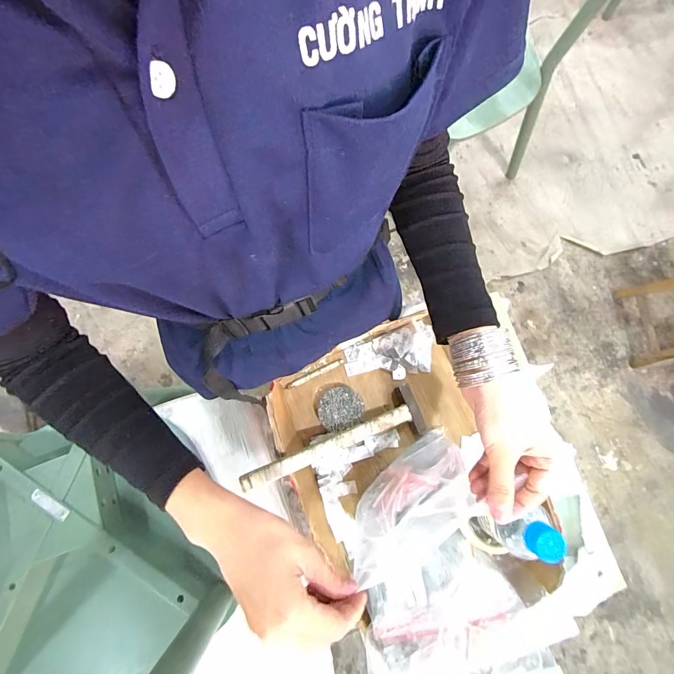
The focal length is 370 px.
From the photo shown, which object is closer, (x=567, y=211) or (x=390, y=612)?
(x=390, y=612)

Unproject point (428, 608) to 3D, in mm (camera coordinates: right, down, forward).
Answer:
(98, 290, 397)

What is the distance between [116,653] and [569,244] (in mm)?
1699

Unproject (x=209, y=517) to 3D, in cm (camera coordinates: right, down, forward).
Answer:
(-9.5, 13.5, 27.8)

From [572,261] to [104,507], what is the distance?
1.60 m

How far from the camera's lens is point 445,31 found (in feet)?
0.59

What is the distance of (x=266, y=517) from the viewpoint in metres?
0.28

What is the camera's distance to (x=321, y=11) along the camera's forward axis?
14.0cm

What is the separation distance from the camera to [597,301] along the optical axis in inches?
53.81

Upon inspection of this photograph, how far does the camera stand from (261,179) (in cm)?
17.9

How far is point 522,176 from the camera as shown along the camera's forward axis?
1458 mm

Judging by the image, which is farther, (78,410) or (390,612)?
(390,612)

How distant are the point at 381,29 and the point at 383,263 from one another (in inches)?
10.14

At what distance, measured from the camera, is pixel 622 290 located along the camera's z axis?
1366 millimetres

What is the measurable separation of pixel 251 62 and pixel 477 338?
0.25 meters

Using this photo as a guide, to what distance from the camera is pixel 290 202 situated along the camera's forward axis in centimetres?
19.8

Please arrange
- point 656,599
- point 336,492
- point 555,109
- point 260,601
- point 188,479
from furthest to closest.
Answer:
point 555,109 → point 656,599 → point 336,492 → point 188,479 → point 260,601

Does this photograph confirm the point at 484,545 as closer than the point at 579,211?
Yes

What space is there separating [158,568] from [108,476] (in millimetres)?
165

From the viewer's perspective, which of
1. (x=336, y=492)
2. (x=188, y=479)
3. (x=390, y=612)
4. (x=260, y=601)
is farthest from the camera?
(x=336, y=492)

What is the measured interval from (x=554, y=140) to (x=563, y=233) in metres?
0.40

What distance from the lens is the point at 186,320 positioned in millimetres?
307

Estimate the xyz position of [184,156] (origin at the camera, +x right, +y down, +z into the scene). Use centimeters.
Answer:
(-6.4, -7.6, 15.6)
